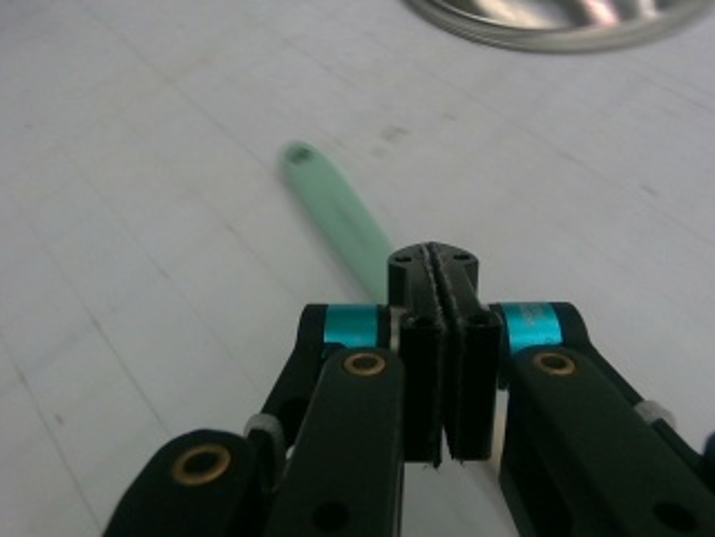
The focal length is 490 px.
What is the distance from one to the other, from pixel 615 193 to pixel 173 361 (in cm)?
13.9

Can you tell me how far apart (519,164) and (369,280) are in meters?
0.063

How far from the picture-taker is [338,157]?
0.167m

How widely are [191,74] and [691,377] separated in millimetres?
201

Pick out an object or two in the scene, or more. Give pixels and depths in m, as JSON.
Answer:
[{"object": "spatula", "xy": [345, 218], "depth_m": 0.154}]

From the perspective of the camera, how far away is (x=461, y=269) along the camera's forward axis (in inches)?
3.40

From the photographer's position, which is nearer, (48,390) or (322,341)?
(322,341)

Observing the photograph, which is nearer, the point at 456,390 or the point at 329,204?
the point at 456,390

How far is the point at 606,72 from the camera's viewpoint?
0.172 m

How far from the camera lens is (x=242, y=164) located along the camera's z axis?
17.1cm

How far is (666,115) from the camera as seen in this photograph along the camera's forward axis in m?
0.158

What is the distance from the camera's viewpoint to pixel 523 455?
0.065 m

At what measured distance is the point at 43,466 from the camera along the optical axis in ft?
0.416

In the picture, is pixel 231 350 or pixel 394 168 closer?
pixel 231 350

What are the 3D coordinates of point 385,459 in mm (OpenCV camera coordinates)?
(3, 19, 49)

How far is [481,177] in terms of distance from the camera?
0.508ft

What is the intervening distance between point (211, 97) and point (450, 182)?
101 mm

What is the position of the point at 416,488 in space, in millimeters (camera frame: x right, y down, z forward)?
(14, 51, 112)
